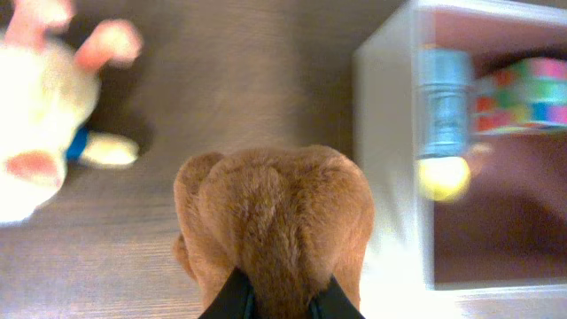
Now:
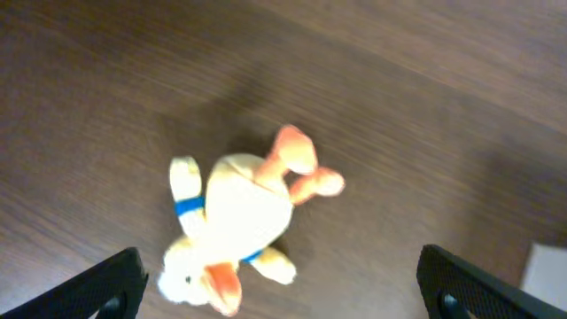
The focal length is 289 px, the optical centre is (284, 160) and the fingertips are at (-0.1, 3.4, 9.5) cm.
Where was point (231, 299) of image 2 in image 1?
[45, 180]
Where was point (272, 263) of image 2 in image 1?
[110, 148]
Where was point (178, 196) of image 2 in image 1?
out of view
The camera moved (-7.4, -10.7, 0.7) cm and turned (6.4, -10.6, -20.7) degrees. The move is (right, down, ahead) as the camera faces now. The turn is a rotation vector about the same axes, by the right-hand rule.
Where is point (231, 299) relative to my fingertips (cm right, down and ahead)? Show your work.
Same point in image 1: (45, 180)
Lens distortion: small
With the camera's turn undone = (45, 180) rotated by (-6.4, 10.6, 20.7) degrees = (125, 141)
Disparity in y = 141 - 299 = -158 px
Pixels from centre = 141 - 160 = -19 px
Depth = (focal length · move down - pixels from centre · move ahead) / disparity = (289 · (-10.7) - (-19) · 0.7) / (-158) = (-3092.3 - (-13.3)) / (-158) = -3079 / (-158) = 19.5 cm
Right of the camera = (x - centre x) · depth / focal length = (231 - 284) · 19.5 / 289 = -3.6 cm
Down from the camera = (y - centre y) · depth / focal length = (299 - 160) · 19.5 / 289 = 9.4 cm
Offset = (right, down, depth) - fingertips = (-3.6, 9.4, 19.5) - (-0.1, 3.4, 9.5) = (-3.5, 6.0, 10.0) cm
If I closed now, would that point be between the fingertips? no
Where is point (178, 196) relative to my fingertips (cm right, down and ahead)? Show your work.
Same point in image 1: out of view, so can't triangulate
Estimated depth ≈ 19.8 cm
Right of the camera = (x - centre x) · depth / focal length = (178 - 284) · 19.8 / 289 = -7.3 cm
Down from the camera = (y - centre y) · depth / focal length = (196 - 160) · 19.8 / 289 = 2.5 cm
Offset = (right, down, depth) - fingertips = (-7.3, 2.5, 19.8) - (-0.1, 3.4, 9.5) = (-7.2, -0.9, 10.3) cm
If I closed now, would that point be between the fingertips? no
